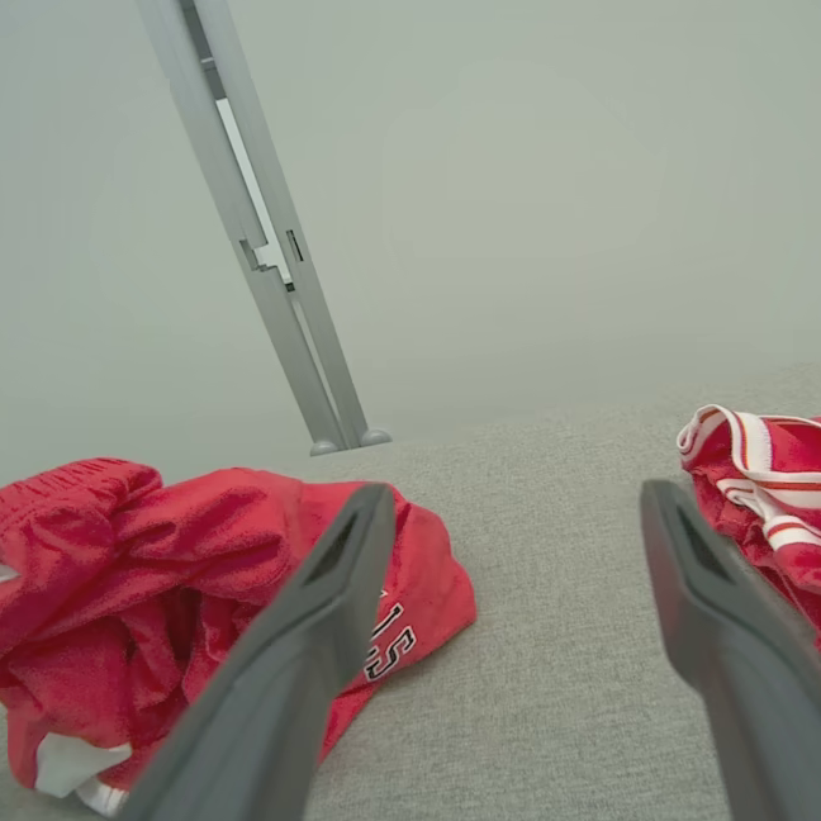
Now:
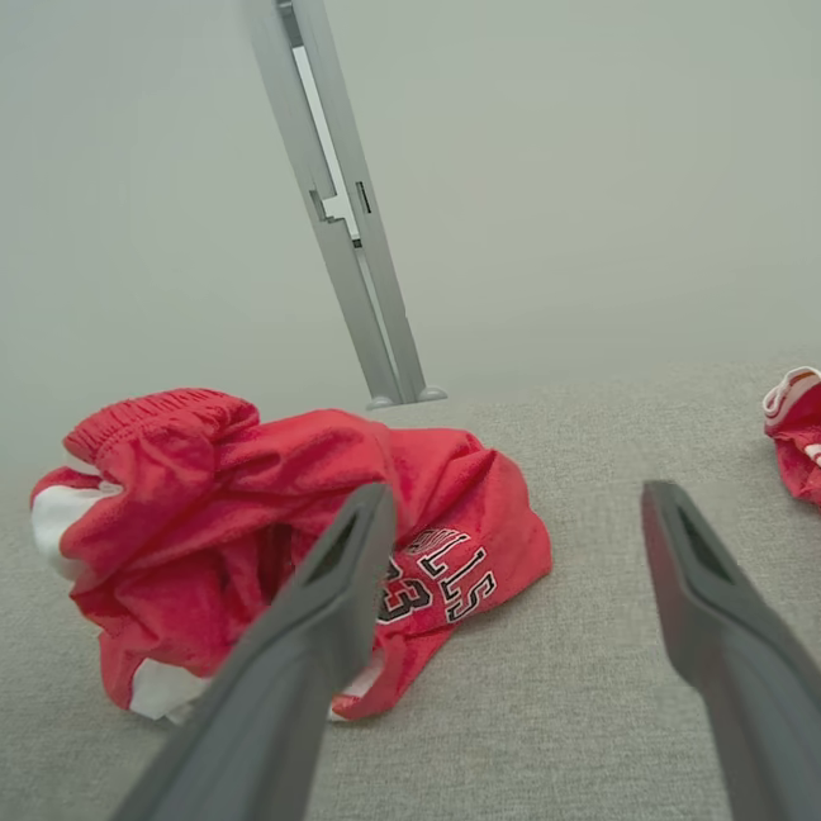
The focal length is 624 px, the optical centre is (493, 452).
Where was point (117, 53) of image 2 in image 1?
[38, 110]
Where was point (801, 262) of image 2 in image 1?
[726, 294]
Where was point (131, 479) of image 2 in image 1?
[24, 567]
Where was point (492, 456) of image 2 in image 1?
[407, 508]
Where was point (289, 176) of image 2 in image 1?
[219, 227]
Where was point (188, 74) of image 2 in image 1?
[112, 129]
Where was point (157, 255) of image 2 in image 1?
[87, 308]
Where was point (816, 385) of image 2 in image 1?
[723, 422]
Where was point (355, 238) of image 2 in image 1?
[288, 283]
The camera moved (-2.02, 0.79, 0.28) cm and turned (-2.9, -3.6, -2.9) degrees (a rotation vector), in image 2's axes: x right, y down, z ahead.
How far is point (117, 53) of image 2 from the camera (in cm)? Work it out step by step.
In image 1: (38, 110)
Lens distortion: too large to triangulate
Depth ≈ 63.7 cm
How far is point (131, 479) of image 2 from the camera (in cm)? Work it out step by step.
In image 1: (24, 567)
Lens distortion: too large to triangulate
Depth ≈ 19.6 cm
